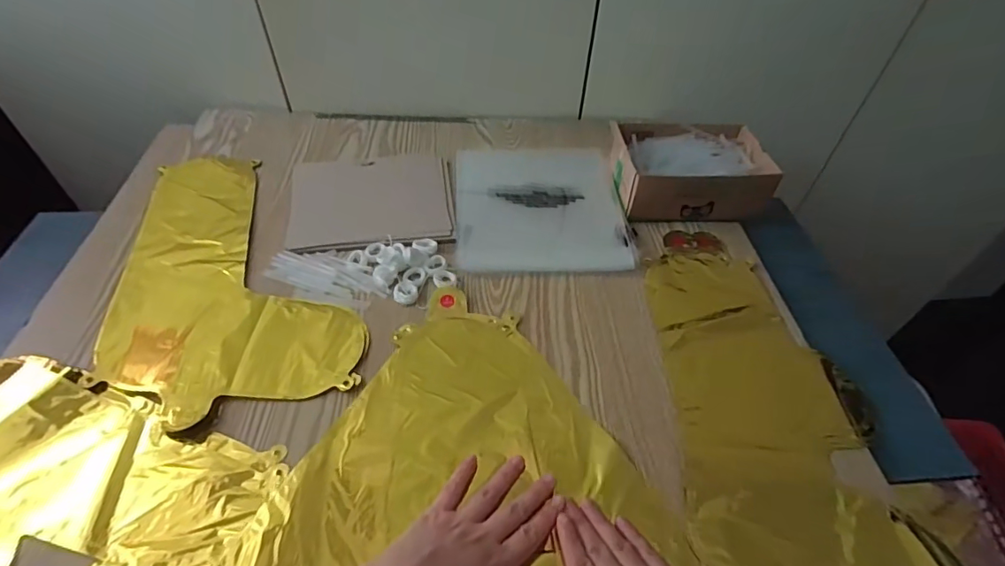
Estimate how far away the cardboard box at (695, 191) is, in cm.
64.7
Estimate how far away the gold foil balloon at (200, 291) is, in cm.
55.8
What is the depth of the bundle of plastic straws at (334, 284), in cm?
54.5
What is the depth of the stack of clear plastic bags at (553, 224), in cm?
64.3
